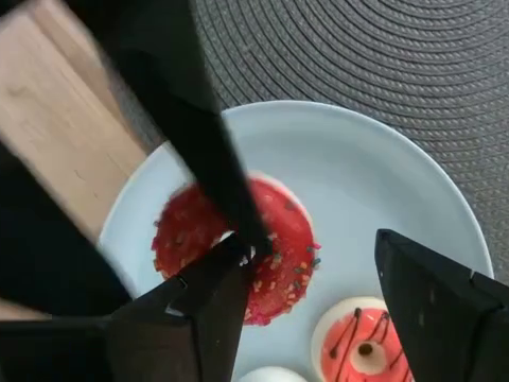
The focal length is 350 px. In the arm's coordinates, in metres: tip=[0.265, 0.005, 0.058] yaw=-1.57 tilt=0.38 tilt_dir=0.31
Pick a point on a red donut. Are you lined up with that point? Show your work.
Red donut: at (288, 239)
Where the gripper would land: (320, 250)
Gap right in the image ≈ -0.009 m
Gap up in the image ≈ 0.005 m
Image right, in the arm's axes = (cos(yaw), sin(yaw)) = (cos(-1.57), sin(-1.57)) = (0.001, -1.000)
Image up, in the arm's axes = (-sin(yaw), cos(yaw)) = (1.000, 0.001)
Move = gap right * image right + gap up * image up = -0.009 * (0.001, -1.000) + 0.005 * (1.000, 0.001) = (0.005, 0.009) m
New position = tip + move = (0.265, 0.005) + (0.005, 0.009) = (0.270, 0.014) m
Distance to move = sqrt(0.005^2 + 0.009^2) = 0.010 m
Lined up (within 0.02 m)? 0.010 < 0.02, so yes
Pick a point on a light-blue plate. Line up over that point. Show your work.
Light-blue plate: at (375, 169)
Where the gripper would land: (320, 250)
Gap right in the image ≈ 0.025 m
Gap up in the image ≈ 0.030 m
Image right, in the arm's axes = (cos(yaw), sin(yaw)) = (cos(-1.57), sin(-1.57)) = (0.001, -1.000)
Image up, in the arm's axes = (-sin(yaw), cos(yaw)) = (1.000, 0.001)
Move = gap right * image right + gap up * image up = 0.025 * (0.001, -1.000) + 0.030 * (1.000, 0.001) = (0.030, -0.025) m
New position = tip + move = (0.265, 0.005) + (0.030, -0.025) = (0.295, -0.020) m
Distance to move = sqrt(0.030^2 + (-0.025)^2) = 0.039 m
Already lined up (within 0.02 m)? 0.039 >= 0.02, so no
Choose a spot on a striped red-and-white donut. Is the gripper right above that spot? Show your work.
Striped red-and-white donut: at (363, 340)
Where the gripper would land: (320, 250)
Gap right in the image ≈ 0.018 m
Gap up in the image ≈ -0.047 m
Image right, in the arm's axes = (cos(yaw), sin(yaw)) = (cos(-1.57), sin(-1.57)) = (0.001, -1.000)
Image up, in the arm's axes = (-sin(yaw), cos(yaw)) = (1.000, 0.001)
Move = gap right * image right + gap up * image up = 0.018 * (0.001, -1.000) + (-0.047) * (1.000, 0.001) = (-0.047, -0.018) m
New position = tip + move = (0.265, 0.005) + (-0.047, -0.018) = (0.218, -0.013) m
Distance to move = sqrt((-0.047)^2 + (-0.018)^2) = 0.050 m
Lined up (within 0.02 m)? 0.050 >= 0.02, so no
